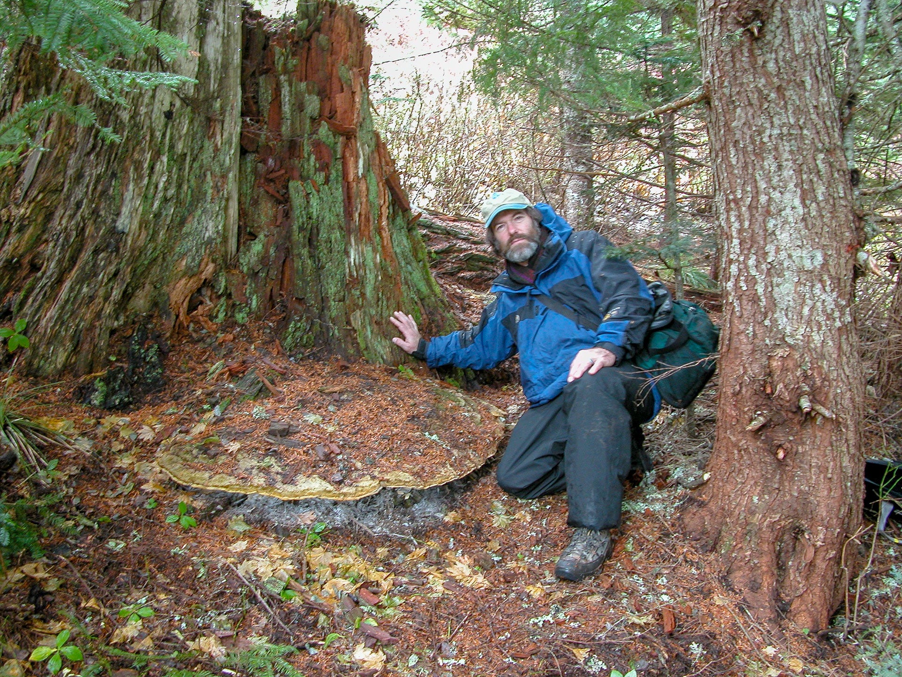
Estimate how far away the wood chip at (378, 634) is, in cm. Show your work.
Edges: (360, 622), (396, 643)
Real size ≈ 17.6 cm
Size in pixels = √((396 − 360)² + (643 − 622)²) = 42 px
Focal length ≈ 630 px
Depth = focal length × real size ÷ size in pixels = 630 × 17.6 ÷ 42 = 264.0 cm
